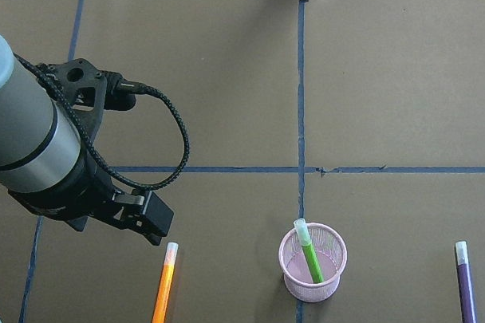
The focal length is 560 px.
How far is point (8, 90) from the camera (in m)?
0.366
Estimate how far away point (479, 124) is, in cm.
93.1
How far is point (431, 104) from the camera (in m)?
0.944
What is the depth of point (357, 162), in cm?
90.1
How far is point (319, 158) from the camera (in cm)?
90.7
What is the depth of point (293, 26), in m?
0.995
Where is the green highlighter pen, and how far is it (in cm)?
(301, 227), 75.6 cm
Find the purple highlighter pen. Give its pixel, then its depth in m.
(467, 291), 0.817 m
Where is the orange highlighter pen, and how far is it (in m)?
(171, 254), 0.841 m
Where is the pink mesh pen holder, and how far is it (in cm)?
(329, 261), 83.2 cm
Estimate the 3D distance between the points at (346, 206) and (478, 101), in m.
0.300
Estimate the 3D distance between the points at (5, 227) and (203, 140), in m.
0.330
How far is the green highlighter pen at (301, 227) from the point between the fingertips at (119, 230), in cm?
24.0
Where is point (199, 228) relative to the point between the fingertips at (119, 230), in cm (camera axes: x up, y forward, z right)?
0.5, 23.6, 4.1
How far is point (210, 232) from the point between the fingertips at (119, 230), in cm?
24.3
